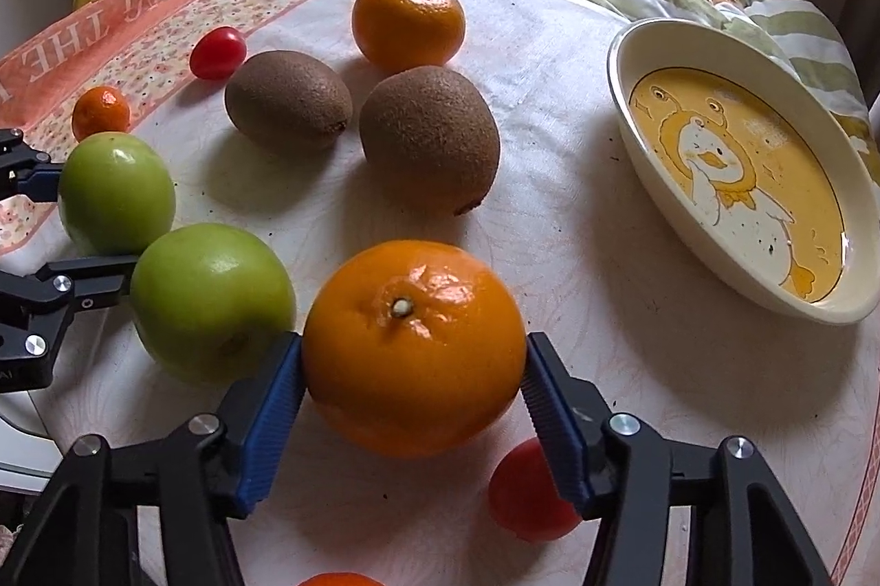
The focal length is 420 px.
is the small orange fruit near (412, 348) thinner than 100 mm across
yep
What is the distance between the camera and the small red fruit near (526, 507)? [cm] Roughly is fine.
9 cm or so.
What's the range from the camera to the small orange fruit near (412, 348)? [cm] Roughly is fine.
Depth: 9 cm.
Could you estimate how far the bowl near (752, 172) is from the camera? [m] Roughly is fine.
It's 0.17 m away.
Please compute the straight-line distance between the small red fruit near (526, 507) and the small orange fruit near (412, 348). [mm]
Straight line: 56 mm.
